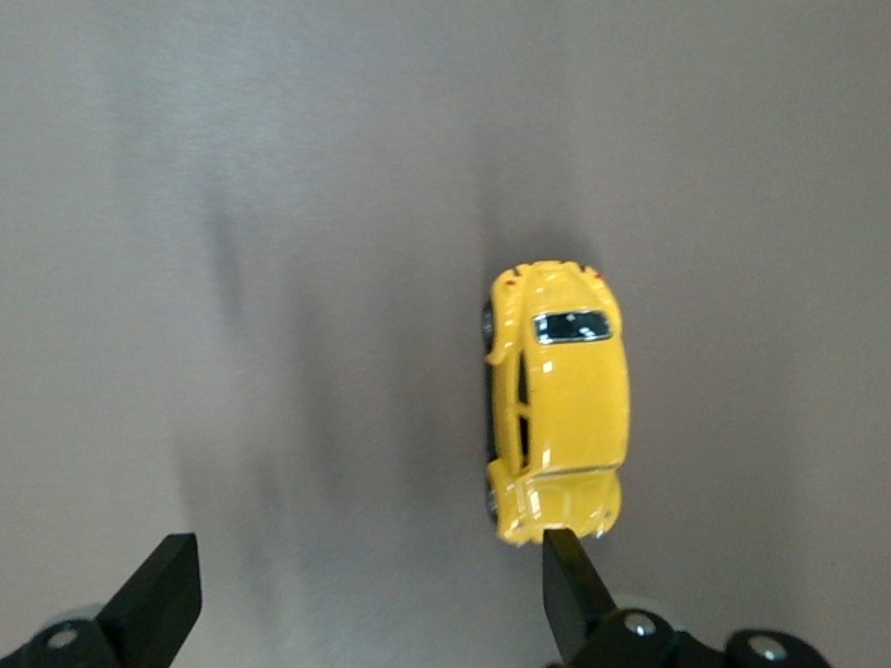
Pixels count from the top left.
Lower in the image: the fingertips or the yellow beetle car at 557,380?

the fingertips

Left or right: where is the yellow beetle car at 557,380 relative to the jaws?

right

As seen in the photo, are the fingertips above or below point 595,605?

above

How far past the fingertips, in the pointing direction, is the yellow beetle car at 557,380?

about 31 mm

